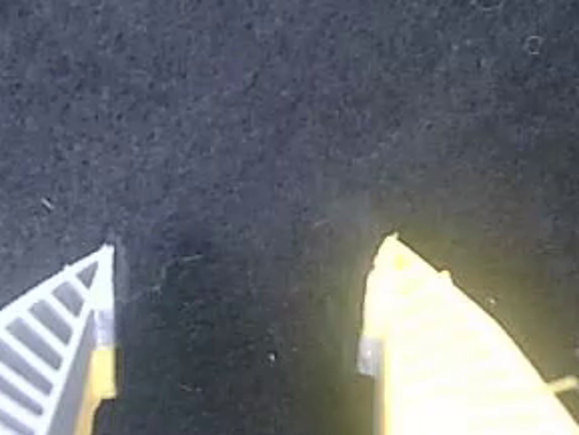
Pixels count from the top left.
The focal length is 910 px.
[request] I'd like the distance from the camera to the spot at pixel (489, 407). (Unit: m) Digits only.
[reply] 0.098
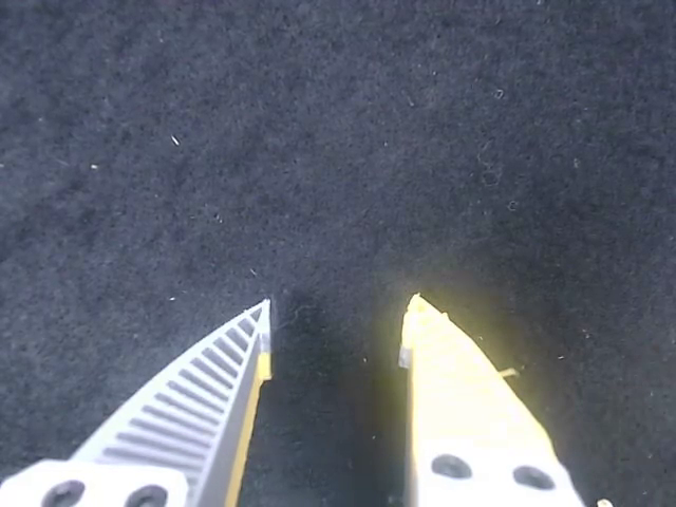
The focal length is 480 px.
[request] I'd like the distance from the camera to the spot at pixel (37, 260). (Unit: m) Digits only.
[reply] 0.128
